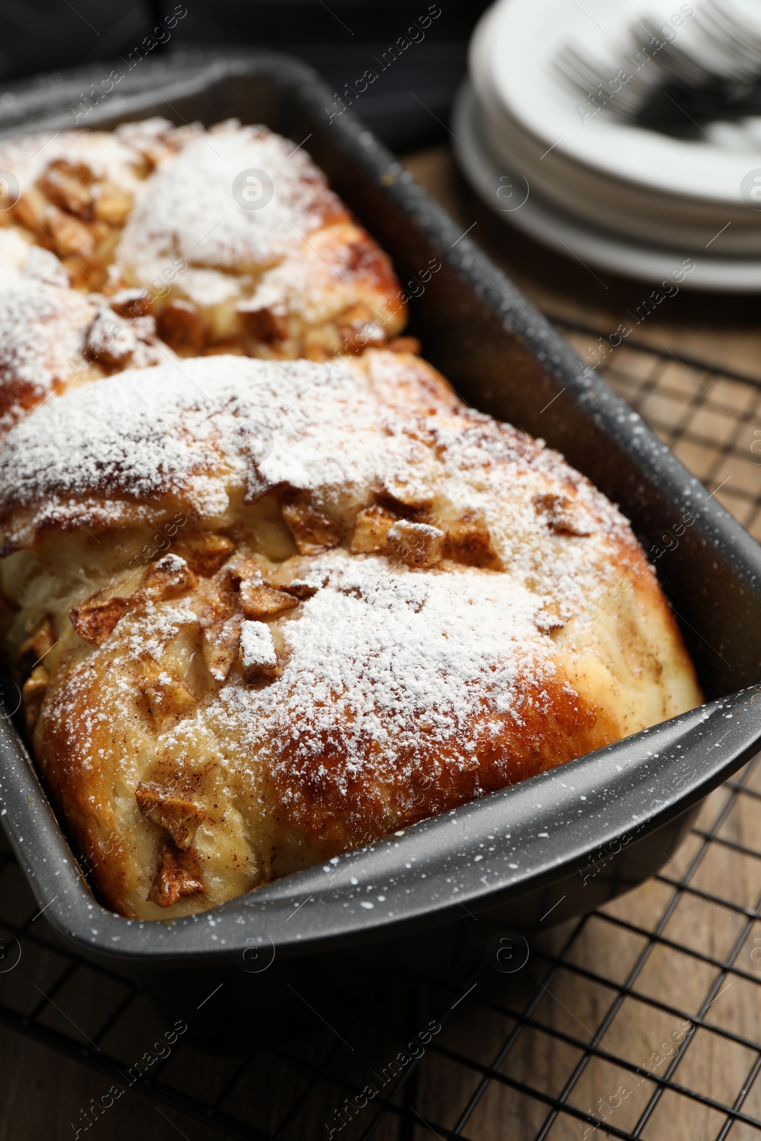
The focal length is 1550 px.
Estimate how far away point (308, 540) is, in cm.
33.9
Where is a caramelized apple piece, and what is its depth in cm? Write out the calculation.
Pixel: (120, 338)
Edges: (86, 340), (155, 337)
Span in the image = √((155 − 86)² + (340 − 337)²) = 69 px
Physical span ≈ 1.7 cm
Distance = focal length × physical span ÷ span in the image = 1550 × 1.7 ÷ 69 = 38.2 cm
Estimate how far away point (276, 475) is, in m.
0.336
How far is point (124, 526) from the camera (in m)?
0.336
